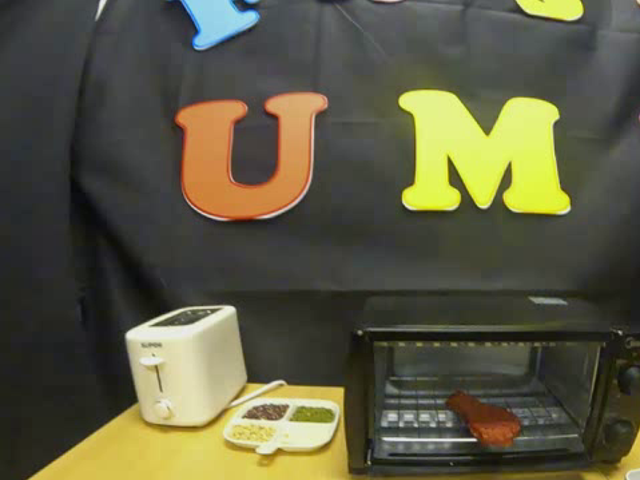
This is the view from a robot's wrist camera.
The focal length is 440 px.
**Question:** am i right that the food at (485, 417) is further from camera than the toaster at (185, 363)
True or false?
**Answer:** False

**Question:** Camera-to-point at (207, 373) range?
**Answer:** 57.7 cm

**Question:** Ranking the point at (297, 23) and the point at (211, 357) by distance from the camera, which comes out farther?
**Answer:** The point at (297, 23)

